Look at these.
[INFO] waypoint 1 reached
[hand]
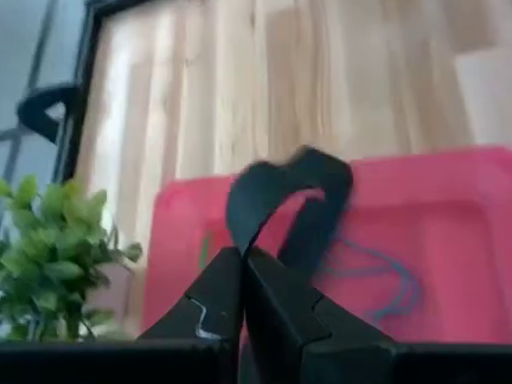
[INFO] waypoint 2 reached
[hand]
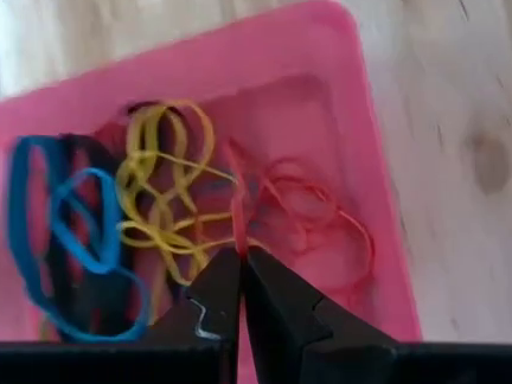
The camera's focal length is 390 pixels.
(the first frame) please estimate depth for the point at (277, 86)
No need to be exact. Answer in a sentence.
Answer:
I'd estimate 0.40 m.
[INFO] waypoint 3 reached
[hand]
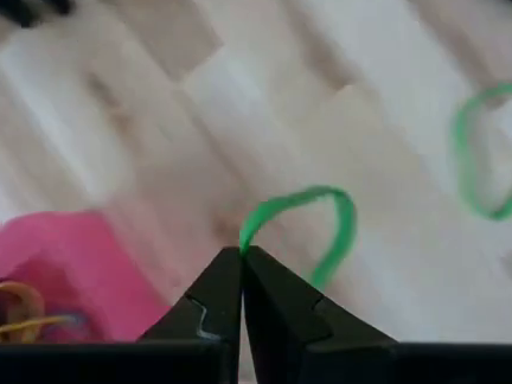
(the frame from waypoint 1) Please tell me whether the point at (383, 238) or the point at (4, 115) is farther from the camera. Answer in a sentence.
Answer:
The point at (4, 115) lies farther out.
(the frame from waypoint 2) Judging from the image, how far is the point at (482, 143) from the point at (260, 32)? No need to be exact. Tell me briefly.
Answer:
About 0.13 m.
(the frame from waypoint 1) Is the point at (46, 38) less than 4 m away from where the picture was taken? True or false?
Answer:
True.
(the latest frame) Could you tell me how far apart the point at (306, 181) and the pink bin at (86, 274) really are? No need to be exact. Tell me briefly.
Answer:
Approximately 0.16 m.
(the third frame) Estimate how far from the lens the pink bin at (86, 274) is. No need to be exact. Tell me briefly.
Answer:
0.26 m, roughly.
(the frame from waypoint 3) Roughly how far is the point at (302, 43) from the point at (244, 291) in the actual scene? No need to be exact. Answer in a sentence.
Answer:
It comes to 0.17 m.
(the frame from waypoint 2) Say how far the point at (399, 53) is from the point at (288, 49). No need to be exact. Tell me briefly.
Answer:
Roughly 0.07 m in a straight line.
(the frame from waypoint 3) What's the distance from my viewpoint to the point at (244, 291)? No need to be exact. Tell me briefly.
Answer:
0.09 m from the camera.
